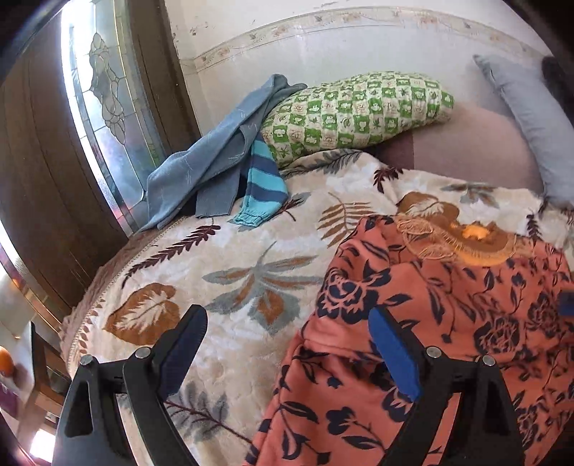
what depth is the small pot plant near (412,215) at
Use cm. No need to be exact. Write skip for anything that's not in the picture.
skip

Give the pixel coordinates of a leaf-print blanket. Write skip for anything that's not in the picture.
(233,272)

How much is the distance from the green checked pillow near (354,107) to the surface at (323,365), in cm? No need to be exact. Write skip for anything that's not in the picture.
Approximately 52 centimeters.

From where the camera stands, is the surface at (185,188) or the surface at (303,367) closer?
The surface at (303,367).

